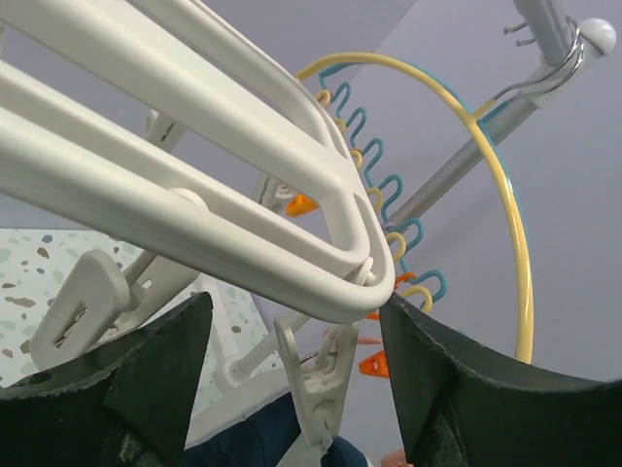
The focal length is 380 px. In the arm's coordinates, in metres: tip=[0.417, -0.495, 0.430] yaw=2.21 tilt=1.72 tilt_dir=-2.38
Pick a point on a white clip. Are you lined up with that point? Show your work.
White clip: at (316, 389)
Spot straight below the gripper: below the picture
Offset right in the picture ≈ 0.020 m
Offset up in the picture ≈ -0.026 m (measured parallel to the ground, though from here the point appears above the landing spot)
Picture right, in the arm's axes = (cos(yaw), sin(yaw)) = (cos(2.21), sin(2.21)) = (-0.597, 0.803)
Picture up, in the arm's axes = (-sin(yaw), cos(yaw)) = (-0.803, -0.597)
Move = offset right * picture right + offset up * picture up = 0.020 * (-0.597, 0.803) + (-0.026) * (-0.803, -0.597) = (0.009, 0.032) m
New position = tip + move = (0.417, -0.495) + (0.009, 0.032) = (0.426, -0.463) m
Length of the move = sqrt(0.009^2 + 0.032^2) = 0.033 m
Lined up (within 0.02 m)? 0.033 >= 0.02, so no
